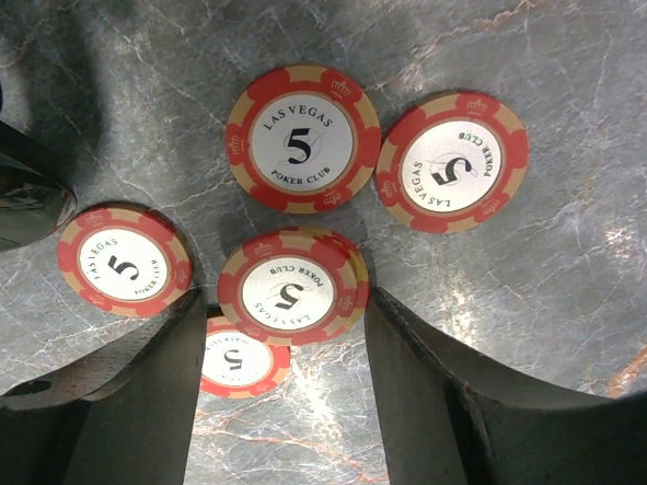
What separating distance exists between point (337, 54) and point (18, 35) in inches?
2.97

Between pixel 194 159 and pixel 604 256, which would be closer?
pixel 194 159

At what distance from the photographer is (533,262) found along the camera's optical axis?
0.150 metres

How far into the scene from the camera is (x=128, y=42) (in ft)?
0.355

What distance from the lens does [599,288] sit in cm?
15.7

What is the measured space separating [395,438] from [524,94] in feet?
0.294

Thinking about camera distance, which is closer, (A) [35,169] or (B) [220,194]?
(A) [35,169]

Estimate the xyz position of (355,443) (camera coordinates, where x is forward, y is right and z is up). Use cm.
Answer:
(19.4, 1.3, -8.3)

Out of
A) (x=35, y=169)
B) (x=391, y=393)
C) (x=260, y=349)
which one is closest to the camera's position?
(x=35, y=169)

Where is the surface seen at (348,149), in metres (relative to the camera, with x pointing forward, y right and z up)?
(0.123, 0.006, 0.024)

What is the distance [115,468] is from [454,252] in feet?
0.356

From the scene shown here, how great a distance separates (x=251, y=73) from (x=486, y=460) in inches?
3.73

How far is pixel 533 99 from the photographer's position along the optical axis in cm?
12.2

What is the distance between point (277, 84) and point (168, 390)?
7.5 cm

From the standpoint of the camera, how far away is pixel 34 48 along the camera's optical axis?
107 millimetres

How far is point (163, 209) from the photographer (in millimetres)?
132

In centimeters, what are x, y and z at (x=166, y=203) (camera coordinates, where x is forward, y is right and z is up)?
(13.1, -4.4, 1.1)

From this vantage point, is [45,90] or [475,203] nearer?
[45,90]

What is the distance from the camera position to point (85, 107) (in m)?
0.115

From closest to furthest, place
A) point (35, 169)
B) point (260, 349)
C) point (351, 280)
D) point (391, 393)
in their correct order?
point (35, 169)
point (391, 393)
point (351, 280)
point (260, 349)

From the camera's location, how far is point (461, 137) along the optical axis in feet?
0.405

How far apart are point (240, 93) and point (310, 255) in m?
0.047

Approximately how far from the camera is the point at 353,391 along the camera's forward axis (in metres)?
0.177
